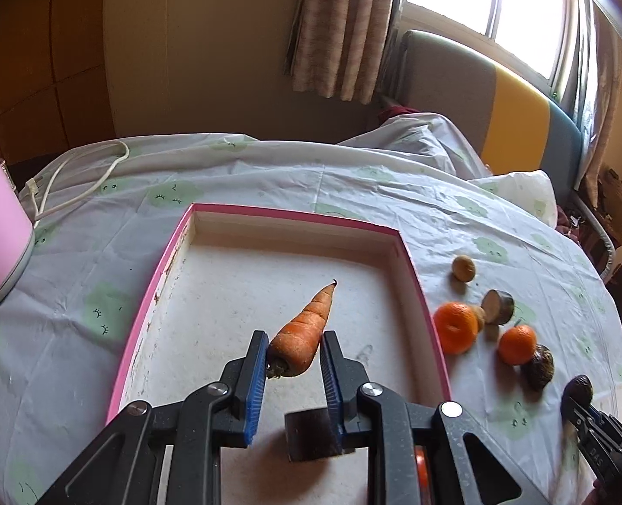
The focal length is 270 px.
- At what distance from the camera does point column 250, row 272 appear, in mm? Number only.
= 205
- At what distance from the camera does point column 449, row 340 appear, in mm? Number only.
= 170
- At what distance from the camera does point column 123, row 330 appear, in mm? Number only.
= 148
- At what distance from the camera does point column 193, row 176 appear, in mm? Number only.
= 289
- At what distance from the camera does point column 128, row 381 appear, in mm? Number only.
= 108
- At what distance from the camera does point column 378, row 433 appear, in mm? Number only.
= 60
